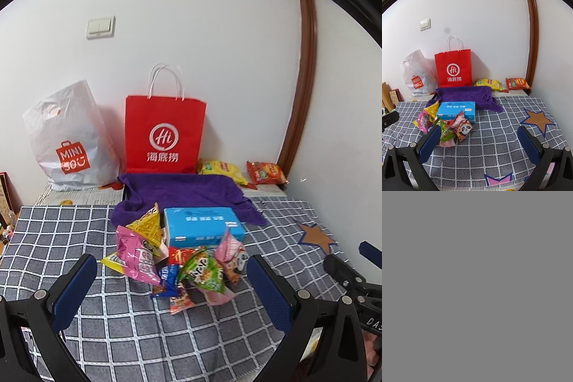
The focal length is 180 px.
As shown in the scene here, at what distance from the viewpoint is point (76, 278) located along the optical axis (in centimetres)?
7.0

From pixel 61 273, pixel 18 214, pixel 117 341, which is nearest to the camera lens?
pixel 117 341

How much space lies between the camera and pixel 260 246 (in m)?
0.393

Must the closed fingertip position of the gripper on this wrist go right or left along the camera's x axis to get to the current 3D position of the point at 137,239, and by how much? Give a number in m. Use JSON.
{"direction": "left", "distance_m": 0.073}

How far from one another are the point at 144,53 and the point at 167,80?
0.403ft

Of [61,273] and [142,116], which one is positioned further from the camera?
[142,116]

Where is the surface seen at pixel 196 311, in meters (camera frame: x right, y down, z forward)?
(0.013, 0.187, 0.237)

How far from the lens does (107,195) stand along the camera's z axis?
1.570 feet

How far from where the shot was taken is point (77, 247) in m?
0.294

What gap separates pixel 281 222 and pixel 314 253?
0.144 m

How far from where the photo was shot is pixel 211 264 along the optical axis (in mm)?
254

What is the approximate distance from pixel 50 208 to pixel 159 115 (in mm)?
387

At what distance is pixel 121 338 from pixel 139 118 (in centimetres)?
50.6

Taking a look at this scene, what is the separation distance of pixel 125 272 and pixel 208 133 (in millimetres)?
558

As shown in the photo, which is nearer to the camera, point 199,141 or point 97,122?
point 97,122

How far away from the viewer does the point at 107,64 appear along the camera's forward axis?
1.361 feet

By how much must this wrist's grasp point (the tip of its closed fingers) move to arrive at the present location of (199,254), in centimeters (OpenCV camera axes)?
(2.9, 4.9, 12.8)

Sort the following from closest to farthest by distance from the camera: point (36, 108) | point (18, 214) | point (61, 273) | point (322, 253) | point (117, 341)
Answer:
point (117, 341) → point (61, 273) → point (36, 108) → point (322, 253) → point (18, 214)

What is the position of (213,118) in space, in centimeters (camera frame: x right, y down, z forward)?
(8.5, -26.7, 62.5)

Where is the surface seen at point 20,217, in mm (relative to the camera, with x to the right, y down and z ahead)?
(-430, 58, 300)

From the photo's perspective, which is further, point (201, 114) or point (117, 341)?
point (201, 114)

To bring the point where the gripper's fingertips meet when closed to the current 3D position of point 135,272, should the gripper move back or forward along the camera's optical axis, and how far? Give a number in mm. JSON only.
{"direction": "forward", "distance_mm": 129}

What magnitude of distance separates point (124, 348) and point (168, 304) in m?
0.101

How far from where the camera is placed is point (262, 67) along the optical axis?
0.540 metres

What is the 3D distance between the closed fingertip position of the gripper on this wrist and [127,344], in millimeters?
187

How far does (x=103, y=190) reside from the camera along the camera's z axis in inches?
19.74

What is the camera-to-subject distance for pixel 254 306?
0.254 metres
